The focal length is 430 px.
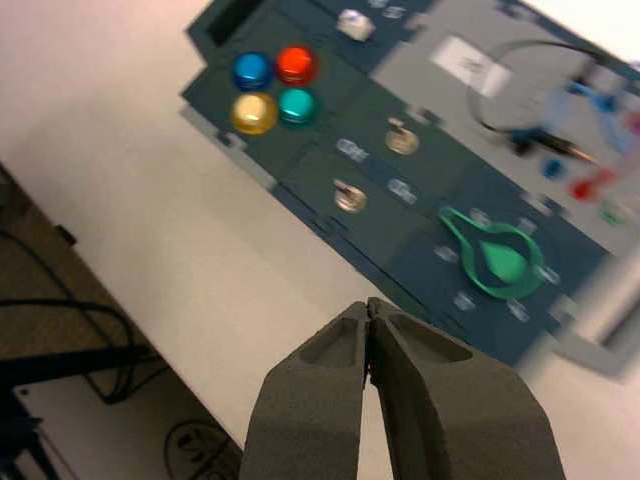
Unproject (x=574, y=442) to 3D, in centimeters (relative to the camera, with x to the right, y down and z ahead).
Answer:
(19.4, 15.5, 31.2)

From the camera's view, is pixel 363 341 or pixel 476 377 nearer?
pixel 476 377

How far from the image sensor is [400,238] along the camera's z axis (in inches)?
11.07

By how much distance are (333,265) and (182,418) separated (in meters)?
0.472

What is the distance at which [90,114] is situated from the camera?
0.459 m

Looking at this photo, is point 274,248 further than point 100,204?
No

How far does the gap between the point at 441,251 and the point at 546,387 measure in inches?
6.07

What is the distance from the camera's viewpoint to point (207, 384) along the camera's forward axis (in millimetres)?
381

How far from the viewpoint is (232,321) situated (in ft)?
1.268

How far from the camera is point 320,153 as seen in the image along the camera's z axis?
0.997 feet

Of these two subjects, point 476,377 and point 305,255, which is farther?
point 305,255

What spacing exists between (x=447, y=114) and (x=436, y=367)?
24.3cm

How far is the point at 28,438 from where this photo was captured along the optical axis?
467 mm

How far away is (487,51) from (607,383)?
266 mm

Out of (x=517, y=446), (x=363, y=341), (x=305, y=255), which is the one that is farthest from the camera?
(x=305, y=255)

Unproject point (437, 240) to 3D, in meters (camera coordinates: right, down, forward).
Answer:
(0.077, 0.000, 0.276)

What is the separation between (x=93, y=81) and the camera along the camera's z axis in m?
0.466

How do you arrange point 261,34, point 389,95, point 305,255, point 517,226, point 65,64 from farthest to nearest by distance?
point 65,64 → point 305,255 → point 261,34 → point 389,95 → point 517,226

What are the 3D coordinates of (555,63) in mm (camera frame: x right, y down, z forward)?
(162, -122, 282)

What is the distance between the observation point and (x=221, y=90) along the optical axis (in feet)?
1.081

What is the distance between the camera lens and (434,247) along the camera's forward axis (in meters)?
0.275

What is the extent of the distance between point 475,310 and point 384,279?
0.199 ft

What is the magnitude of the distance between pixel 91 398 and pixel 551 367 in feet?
1.845
